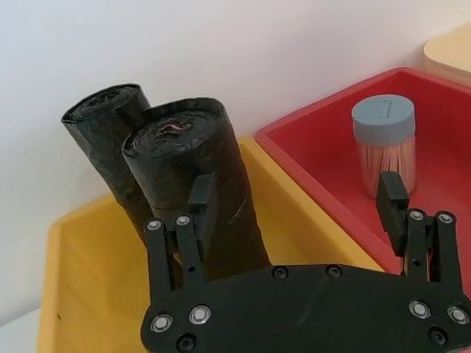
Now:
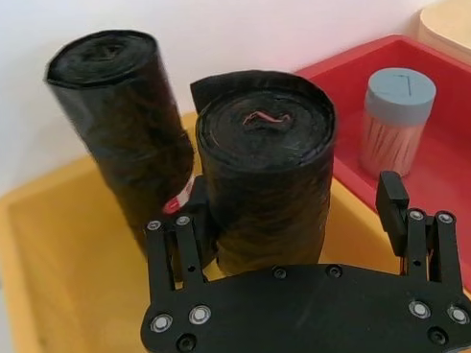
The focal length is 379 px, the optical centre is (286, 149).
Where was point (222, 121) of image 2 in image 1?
[148, 131]
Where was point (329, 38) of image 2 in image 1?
[327, 79]
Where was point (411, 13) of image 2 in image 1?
[416, 48]
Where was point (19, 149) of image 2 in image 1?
[71, 182]
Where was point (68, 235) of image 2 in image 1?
[108, 253]
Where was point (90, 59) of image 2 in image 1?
[93, 104]
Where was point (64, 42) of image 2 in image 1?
hidden
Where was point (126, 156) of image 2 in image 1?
[119, 173]
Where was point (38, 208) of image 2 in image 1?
[83, 228]
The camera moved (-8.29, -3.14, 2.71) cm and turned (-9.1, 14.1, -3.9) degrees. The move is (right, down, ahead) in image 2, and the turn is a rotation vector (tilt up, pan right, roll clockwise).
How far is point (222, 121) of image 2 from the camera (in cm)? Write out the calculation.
Match in image 1: (148, 131)
Lens distortion: small
Without the rotation = (148, 131) rotated by (9.1, -14.1, 3.9) degrees = (28, 48)
Disparity in x = 28 − 222 = -194 px
Pixels from centre = 28 − 286 = -258 px
Depth = (focal length × move right − pixels from centre × move ahead) / disparity = (379 × (-8.29) − (-258) × 2.71) / (-194) = (-3141.91 − (-699.18)) / (-194) = -2442.73 / (-194) = 12.6 cm
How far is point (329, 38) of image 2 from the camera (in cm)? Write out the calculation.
Match in image 1: (327, 79)
Lens distortion: small
Without the rotation = (327, 79) rotated by (9.1, -14.1, 3.9) degrees = (240, 14)
Disparity in x = 240 − 329 = -89 px
Pixels from centre = 240 − 286 = -46 px
Depth = (focal length × move right − pixels from centre × move ahead) / disparity = (379 × (-8.29) − (-46) × 2.71) / (-89) = (-3141.91 − (-124.66)) / (-89) = -3017.25 / (-89) = 33.9 cm
